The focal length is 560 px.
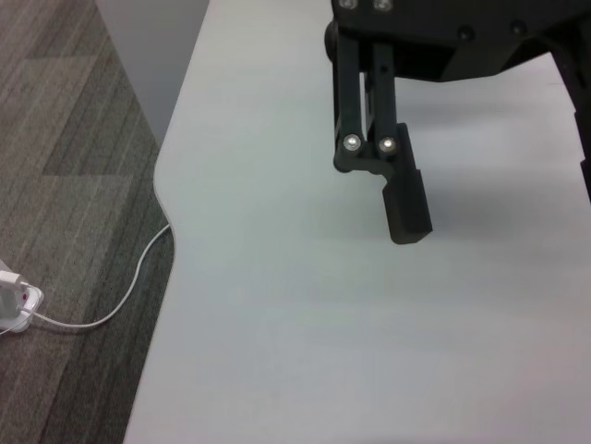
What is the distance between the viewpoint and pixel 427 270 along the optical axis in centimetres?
24.3

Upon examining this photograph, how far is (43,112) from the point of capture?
161.7 centimetres

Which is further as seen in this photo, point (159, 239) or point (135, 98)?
point (135, 98)

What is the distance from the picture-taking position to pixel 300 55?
34.6cm

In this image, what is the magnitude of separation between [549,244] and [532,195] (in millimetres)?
28

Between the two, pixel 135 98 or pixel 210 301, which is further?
pixel 135 98

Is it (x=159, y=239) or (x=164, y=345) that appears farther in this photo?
(x=159, y=239)

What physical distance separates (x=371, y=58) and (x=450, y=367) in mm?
119

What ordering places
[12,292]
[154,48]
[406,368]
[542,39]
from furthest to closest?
[12,292] > [154,48] > [406,368] > [542,39]

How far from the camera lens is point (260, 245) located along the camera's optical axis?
0.855 ft

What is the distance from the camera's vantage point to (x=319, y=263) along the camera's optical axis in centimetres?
25.1

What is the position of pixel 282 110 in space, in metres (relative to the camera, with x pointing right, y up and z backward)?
(-0.011, 0.064, -0.317)

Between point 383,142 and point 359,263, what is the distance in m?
0.095

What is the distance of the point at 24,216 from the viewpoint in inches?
54.09

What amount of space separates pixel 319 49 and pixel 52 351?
1.002 m

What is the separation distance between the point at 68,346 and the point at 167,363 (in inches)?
39.89

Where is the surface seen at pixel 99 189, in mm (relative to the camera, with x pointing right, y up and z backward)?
(-505, 86, -1404)

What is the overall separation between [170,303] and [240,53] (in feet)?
0.592

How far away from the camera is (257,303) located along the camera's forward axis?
241 millimetres

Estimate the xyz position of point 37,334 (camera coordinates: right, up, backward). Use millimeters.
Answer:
(-543, -227, -1159)

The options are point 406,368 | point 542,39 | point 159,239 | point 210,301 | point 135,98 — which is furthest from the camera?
point 135,98

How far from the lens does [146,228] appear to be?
4.286 feet

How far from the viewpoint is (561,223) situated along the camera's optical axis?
0.826 ft
